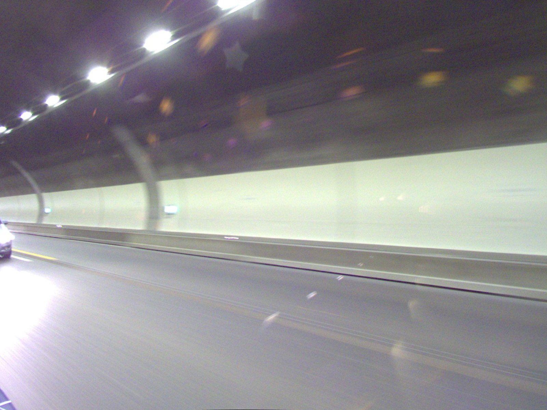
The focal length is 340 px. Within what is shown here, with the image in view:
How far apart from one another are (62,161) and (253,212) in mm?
18753

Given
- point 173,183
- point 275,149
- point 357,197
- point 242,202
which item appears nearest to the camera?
point 357,197

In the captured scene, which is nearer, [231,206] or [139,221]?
[231,206]

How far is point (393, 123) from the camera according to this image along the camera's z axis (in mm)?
11494

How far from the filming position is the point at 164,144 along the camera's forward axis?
18.0 metres

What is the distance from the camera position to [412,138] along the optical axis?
11402 millimetres

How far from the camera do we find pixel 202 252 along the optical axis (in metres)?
10.0

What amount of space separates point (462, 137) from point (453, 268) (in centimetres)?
595

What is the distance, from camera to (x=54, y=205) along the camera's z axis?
30694 mm

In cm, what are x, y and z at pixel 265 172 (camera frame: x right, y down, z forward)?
(-37, -143, 1531)

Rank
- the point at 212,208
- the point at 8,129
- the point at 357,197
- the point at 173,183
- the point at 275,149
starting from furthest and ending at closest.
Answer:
the point at 8,129, the point at 173,183, the point at 212,208, the point at 275,149, the point at 357,197

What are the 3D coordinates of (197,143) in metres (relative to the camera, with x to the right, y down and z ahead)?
(-3.76, -2.96, 16.66)

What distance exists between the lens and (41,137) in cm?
2384

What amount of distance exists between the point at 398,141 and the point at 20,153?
3093 centimetres

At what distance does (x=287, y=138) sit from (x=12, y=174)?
111ft

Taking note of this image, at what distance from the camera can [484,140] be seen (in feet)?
34.0

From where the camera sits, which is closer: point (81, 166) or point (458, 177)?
point (458, 177)

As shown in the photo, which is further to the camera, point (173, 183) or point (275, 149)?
point (173, 183)

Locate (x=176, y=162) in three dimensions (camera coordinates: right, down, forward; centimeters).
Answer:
(-540, -228, 1850)

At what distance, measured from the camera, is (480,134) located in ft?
34.1

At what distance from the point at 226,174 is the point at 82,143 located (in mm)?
11965

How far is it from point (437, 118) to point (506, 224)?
3538 mm

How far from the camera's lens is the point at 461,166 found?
10.9 meters
